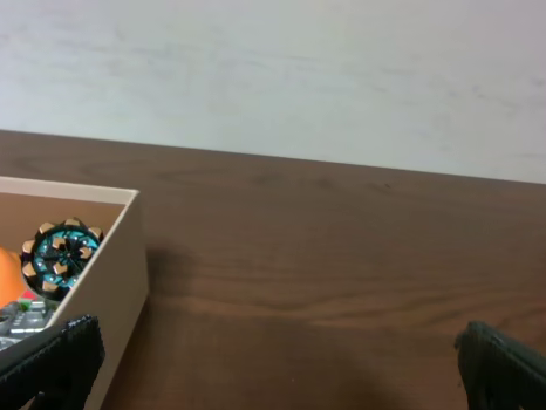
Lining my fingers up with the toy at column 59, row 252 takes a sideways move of 5 in to the left.
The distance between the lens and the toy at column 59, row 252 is 9 in.
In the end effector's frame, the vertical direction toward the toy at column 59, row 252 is down.
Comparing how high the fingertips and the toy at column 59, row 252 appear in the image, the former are lower.
